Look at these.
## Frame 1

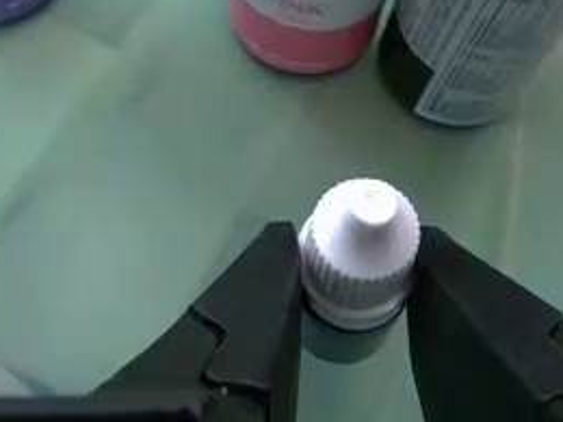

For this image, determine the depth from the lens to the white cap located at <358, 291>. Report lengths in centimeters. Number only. 9.2
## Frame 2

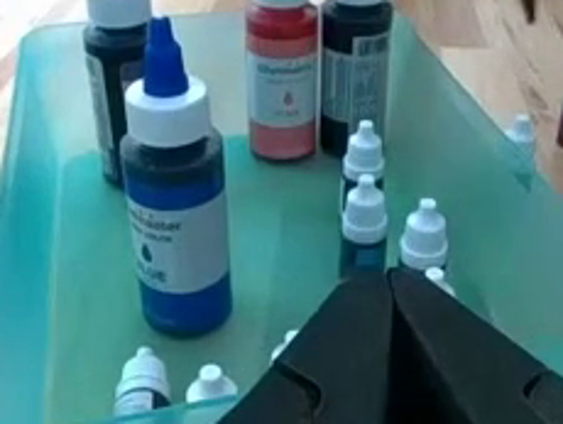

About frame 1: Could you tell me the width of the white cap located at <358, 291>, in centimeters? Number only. 1.5
